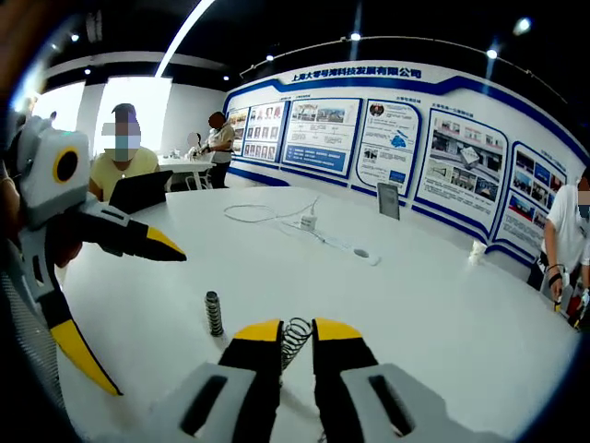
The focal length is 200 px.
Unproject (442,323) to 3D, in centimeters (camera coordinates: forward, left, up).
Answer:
(23.3, -24.8, -16.3)

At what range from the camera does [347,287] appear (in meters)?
0.31

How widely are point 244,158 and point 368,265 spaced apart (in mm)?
3780

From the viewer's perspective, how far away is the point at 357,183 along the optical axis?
2.23m

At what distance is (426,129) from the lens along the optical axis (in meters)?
1.53

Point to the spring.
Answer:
[295, 340]

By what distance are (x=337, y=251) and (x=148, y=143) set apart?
15.592 ft

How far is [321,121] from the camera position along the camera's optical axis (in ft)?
7.78

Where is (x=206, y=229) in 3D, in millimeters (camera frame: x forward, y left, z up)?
(421, 217, -3)

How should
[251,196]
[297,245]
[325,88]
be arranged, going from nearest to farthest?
[297,245]
[251,196]
[325,88]

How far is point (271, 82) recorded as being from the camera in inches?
111.30

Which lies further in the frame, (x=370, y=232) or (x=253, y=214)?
(x=370, y=232)

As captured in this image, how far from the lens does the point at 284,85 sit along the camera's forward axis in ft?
8.72

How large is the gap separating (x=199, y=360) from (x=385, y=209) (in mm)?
1326

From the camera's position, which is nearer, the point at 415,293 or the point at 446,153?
the point at 415,293

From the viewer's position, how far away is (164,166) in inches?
65.59

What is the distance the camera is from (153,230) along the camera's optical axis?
0.15 metres

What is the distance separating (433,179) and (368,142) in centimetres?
87.1
